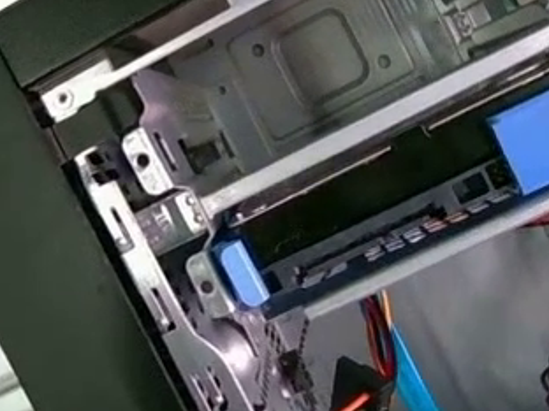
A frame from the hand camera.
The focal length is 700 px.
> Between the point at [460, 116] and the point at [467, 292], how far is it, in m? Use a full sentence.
distance from the point at [467, 292] to the point at [460, 116] is roughly 0.179 m
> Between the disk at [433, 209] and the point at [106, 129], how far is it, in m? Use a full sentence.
distance from the point at [106, 129] to the disk at [433, 209] is roughly 0.083 m
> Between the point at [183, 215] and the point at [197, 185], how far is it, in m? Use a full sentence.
distance from the point at [197, 185] to the point at [183, 215] is roughly 0.014 m
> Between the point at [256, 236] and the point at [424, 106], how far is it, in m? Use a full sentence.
distance from the point at [424, 106] to the point at [256, 236] is roughly 0.053 m
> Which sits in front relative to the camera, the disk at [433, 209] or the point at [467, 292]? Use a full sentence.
Looking at the disk at [433, 209] and the point at [467, 292], the camera sits closer to the disk at [433, 209].
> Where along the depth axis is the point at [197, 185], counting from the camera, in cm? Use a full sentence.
The distance from the camera to the point at [197, 185] is 19.1 cm.
